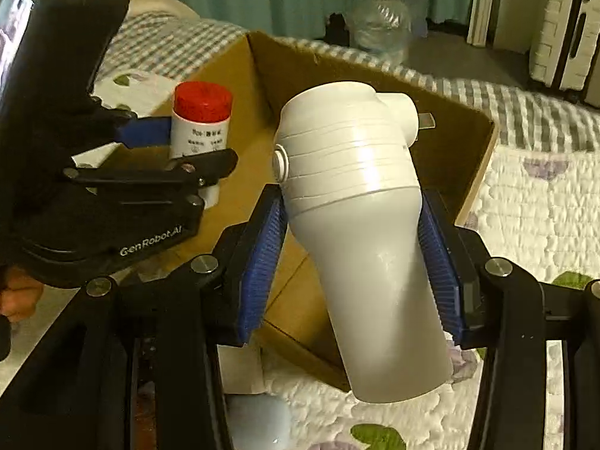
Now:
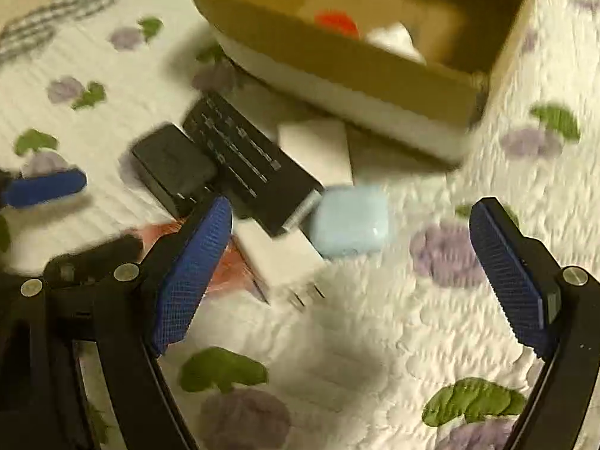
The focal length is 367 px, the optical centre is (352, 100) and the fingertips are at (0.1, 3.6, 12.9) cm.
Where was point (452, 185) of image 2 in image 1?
[354, 398]
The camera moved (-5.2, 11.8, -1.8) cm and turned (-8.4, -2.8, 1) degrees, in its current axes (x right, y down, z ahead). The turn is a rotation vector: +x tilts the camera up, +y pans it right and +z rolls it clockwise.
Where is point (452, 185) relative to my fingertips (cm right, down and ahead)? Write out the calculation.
Same point in image 1: (354, 398)
Lens distortion: too large to triangulate
Depth ≈ 24.0 cm
Right of the camera ≈ 6.9 cm
Down from the camera ≈ 5.8 cm
From the fingertips = (right, down, depth) - fingertips = (6.9, 5.8, 24.0) - (0.1, 3.6, 12.9) = (6.8, 2.2, 11.1) cm
Between the fingers? no
